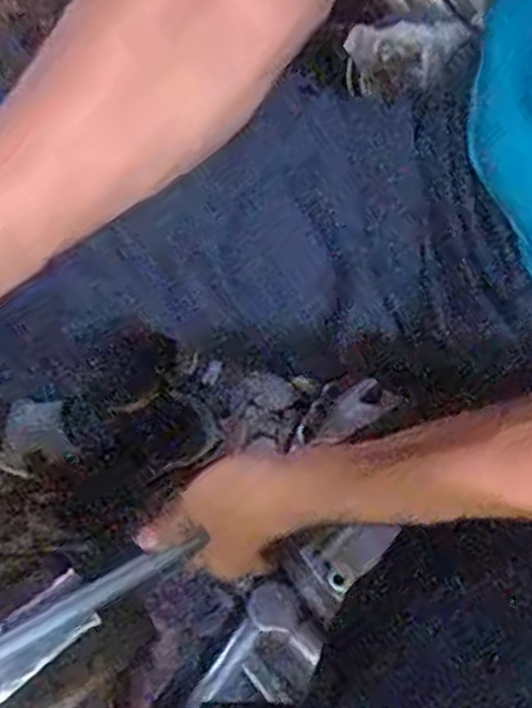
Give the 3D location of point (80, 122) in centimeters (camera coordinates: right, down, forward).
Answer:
(-7.5, -9.4, 32.1)

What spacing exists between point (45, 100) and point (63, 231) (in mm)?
55

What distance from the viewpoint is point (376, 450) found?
0.39 m

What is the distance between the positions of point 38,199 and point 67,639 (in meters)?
0.28

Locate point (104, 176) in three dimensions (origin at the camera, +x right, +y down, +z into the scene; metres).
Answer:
(-0.068, -0.076, 0.335)

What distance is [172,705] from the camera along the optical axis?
758 mm

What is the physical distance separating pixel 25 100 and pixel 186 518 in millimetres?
233

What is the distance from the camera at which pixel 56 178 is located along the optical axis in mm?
327

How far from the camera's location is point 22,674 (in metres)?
0.46

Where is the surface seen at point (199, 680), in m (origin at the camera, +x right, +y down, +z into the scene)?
(-0.066, 0.338, 0.770)

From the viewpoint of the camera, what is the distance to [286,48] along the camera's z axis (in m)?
0.34

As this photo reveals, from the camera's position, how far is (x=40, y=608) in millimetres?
467

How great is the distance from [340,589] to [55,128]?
1.977ft

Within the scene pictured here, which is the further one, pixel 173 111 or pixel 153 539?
pixel 153 539

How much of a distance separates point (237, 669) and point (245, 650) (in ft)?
0.06

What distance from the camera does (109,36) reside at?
0.31 metres

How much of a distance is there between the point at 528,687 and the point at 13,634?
413mm

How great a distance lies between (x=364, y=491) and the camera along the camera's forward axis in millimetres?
374

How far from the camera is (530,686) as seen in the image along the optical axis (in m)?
0.60
